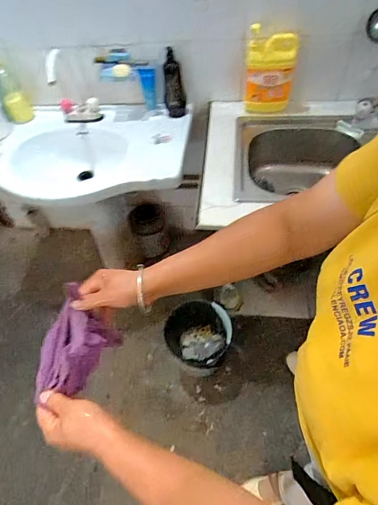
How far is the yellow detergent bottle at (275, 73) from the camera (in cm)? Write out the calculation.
Edge pixels: (261, 24), (247, 111)
Real span: about 27.1 cm
Span in pixels = sqrt((261 - 247)^2 + (111 - 24)^2) = 88 px
Focal length: about 330 px
Distance from the camera = focal length * real span / span in pixels = 330 * 27.1 / 88 = 101.6 cm
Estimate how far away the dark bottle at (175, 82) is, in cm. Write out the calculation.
Edge pixels: (171, 47), (174, 118)
Real span: about 23.5 cm
Span in pixels = sqrt((174 - 171)^2 + (118 - 47)^2) = 71 px
Distance from the camera = focal length * real span / span in pixels = 330 * 23.5 / 71 = 109.2 cm
